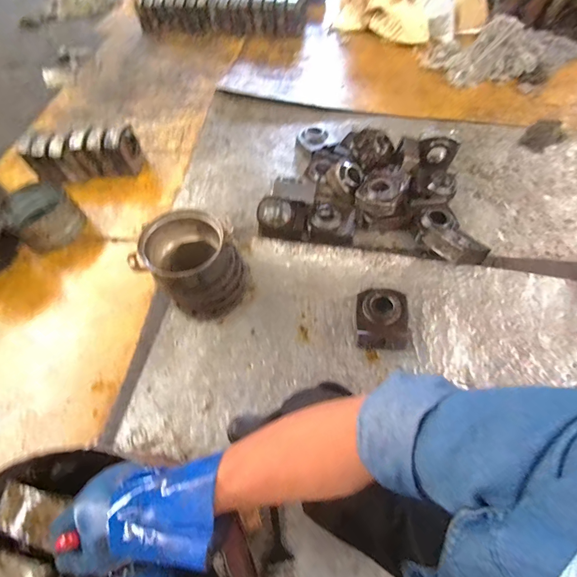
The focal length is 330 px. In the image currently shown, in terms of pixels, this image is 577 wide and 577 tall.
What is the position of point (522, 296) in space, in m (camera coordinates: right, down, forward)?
(0.828, 0.028, 1.149)

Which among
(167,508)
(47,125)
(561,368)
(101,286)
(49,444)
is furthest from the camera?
(47,125)

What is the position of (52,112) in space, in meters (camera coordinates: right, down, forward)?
(-1.573, -1.170, 2.166)

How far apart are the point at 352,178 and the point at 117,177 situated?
44.96 inches

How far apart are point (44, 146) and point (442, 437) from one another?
1.800m

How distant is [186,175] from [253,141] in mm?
412

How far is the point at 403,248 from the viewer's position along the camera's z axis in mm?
1335

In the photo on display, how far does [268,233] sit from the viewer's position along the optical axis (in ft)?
4.409

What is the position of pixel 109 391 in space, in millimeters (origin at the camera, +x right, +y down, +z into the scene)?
(-577, 331, 1046)

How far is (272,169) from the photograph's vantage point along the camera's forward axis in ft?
5.291

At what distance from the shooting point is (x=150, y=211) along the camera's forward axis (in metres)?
1.463

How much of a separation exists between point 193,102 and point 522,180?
5.928 feet

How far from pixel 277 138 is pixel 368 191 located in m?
0.722

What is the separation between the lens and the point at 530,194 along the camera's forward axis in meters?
1.533

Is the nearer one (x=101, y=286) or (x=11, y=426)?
(x=11, y=426)

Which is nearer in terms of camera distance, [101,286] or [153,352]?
[153,352]

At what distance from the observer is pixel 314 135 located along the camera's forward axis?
1.636 metres

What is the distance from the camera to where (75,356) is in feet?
3.849

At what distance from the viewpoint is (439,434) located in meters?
0.285

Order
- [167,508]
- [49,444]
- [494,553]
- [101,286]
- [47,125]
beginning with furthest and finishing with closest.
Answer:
[47,125]
[101,286]
[49,444]
[167,508]
[494,553]

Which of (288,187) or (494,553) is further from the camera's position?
(288,187)

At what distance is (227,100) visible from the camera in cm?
187.8

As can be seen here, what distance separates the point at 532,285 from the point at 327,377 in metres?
0.815
